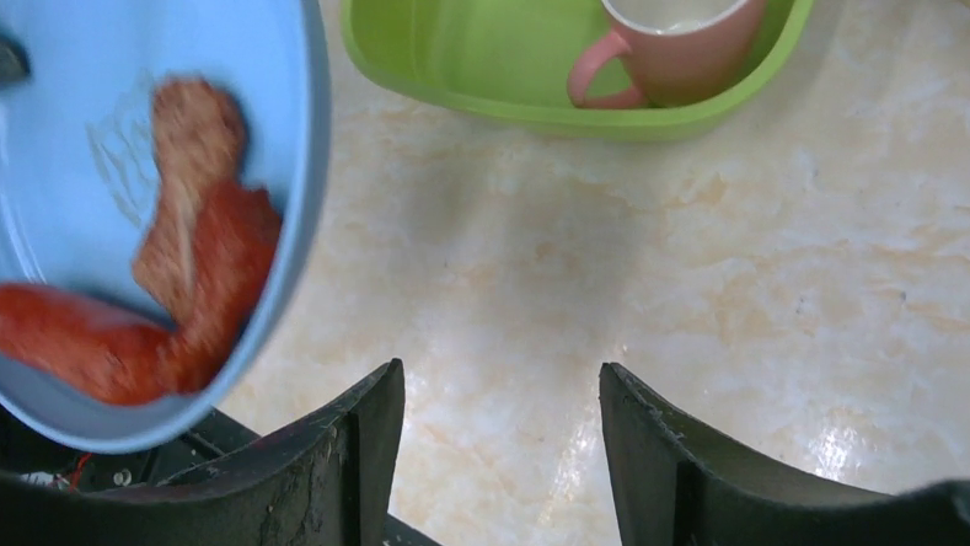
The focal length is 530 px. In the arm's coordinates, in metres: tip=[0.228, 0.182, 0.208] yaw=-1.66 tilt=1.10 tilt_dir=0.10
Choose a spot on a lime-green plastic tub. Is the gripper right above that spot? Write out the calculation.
Lime-green plastic tub: pixel (477, 55)
Where the gripper would land: (611, 390)
Offset right in the picture ≈ -0.089 m
Offset up in the picture ≈ 0.245 m
Picture right, in the arm's axes = (cos(yaw), sin(yaw)) = (cos(-1.66), sin(-1.66)) = (-0.089, -0.996)
Picture up, in the arm's axes = (-sin(yaw), cos(yaw)) = (0.996, -0.089)
Move = offset right * picture right + offset up * picture up = -0.089 * (-0.089, -0.996) + 0.245 * (0.996, -0.089) = (0.252, 0.067) m
Goal = tip + move = (0.228, 0.182) + (0.252, 0.067) = (0.480, 0.249) m
Distance to move = sqrt(0.252^2 + 0.067^2) = 0.261 m
Lined up (within 0.02 m)? 0.261 >= 0.02, so no
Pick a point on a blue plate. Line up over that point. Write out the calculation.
Blue plate: pixel (75, 171)
Where the gripper would land: (611, 390)
Offset right in the picture ≈ -0.160 m
Offset up in the picture ≈ 0.074 m
Picture right, in the arm's axes = (cos(yaw), sin(yaw)) = (cos(-1.66), sin(-1.66)) = (-0.089, -0.996)
Picture up, in the arm's axes = (-sin(yaw), cos(yaw)) = (0.996, -0.089)
Move = offset right * picture right + offset up * picture up = -0.160 * (-0.089, -0.996) + 0.074 * (0.996, -0.089) = (0.088, 0.153) m
Goal = tip + move = (0.228, 0.182) + (0.088, 0.153) = (0.316, 0.335) m
Distance to move = sqrt(0.088^2 + 0.153^2) = 0.177 m
Lined up to begin with (within 0.02 m)? 0.177 >= 0.02, so no
